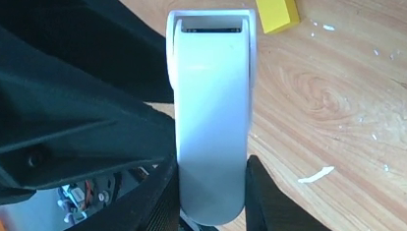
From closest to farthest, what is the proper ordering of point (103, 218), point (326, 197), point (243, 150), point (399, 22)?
point (103, 218) → point (243, 150) → point (399, 22) → point (326, 197)

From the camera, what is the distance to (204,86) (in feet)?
0.403

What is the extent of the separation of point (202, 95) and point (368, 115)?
0.182 m

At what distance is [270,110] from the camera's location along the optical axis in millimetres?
330

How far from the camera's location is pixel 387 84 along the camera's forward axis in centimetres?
25.8

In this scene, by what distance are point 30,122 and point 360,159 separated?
8.18 inches

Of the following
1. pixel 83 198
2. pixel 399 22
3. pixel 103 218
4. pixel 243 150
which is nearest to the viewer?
pixel 103 218

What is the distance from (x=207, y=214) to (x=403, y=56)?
0.174 meters

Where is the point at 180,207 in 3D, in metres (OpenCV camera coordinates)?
(-0.008, 0.031, 0.144)

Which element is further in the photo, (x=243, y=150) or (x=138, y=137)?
(x=138, y=137)

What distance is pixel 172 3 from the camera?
1.309ft

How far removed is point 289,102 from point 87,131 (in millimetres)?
189

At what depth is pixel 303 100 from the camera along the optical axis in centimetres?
30.7

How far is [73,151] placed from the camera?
0.174 meters

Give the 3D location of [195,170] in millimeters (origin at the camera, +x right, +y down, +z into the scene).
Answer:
(-2, 17, 134)

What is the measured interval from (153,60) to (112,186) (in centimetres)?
37.2

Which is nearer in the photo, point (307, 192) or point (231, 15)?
point (231, 15)

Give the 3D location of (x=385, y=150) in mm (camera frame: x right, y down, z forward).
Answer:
(117, 23, 265)

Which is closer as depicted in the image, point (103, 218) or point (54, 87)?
point (103, 218)

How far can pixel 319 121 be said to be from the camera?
299 mm

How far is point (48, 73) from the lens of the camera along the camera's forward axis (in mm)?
141

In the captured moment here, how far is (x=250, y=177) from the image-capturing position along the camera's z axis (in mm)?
118

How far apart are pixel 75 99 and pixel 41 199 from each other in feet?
1.984
